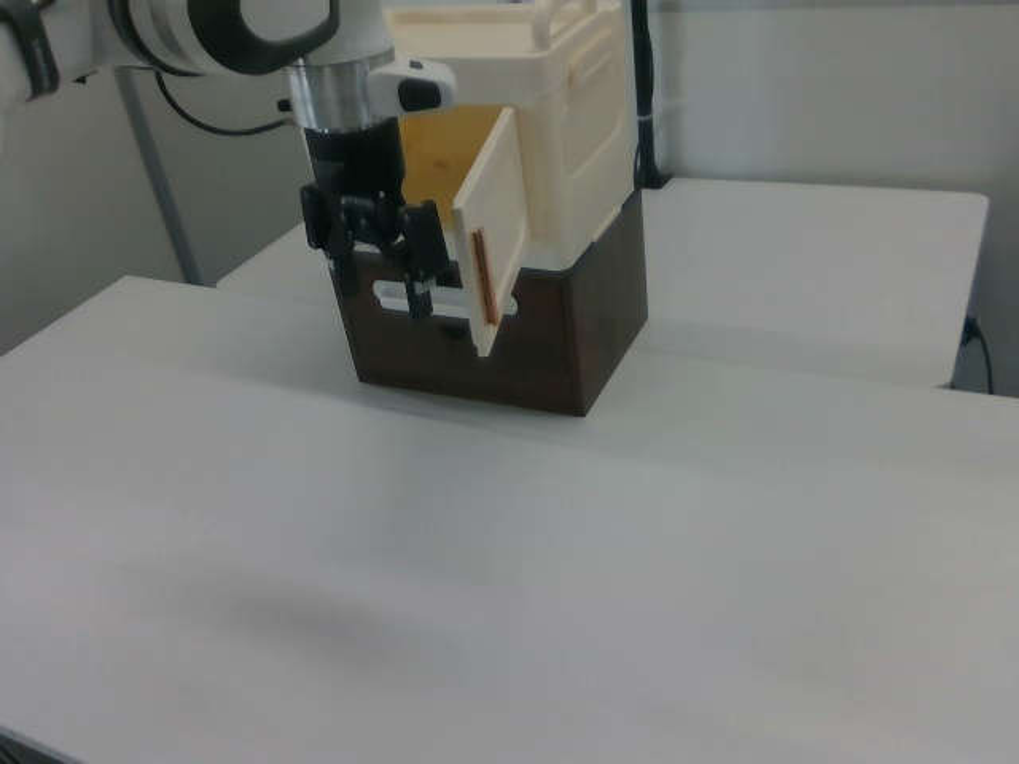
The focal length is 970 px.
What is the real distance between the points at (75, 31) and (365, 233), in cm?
25.4
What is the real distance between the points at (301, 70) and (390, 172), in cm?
10.3
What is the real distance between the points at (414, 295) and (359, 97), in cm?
16.8
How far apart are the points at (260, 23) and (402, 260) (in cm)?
22.4
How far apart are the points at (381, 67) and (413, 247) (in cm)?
14.0
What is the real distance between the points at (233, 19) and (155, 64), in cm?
11.0
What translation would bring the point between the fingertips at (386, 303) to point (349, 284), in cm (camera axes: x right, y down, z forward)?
-3.6, -1.9, 2.0
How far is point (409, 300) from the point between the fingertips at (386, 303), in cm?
5.0
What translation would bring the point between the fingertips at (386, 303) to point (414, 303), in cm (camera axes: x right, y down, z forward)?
3.0, 0.3, -4.3
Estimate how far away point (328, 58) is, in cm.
71.2
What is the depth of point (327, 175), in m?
0.769
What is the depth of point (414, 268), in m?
0.799
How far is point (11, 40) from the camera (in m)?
0.629
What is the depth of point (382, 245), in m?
0.797
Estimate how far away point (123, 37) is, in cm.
68.7
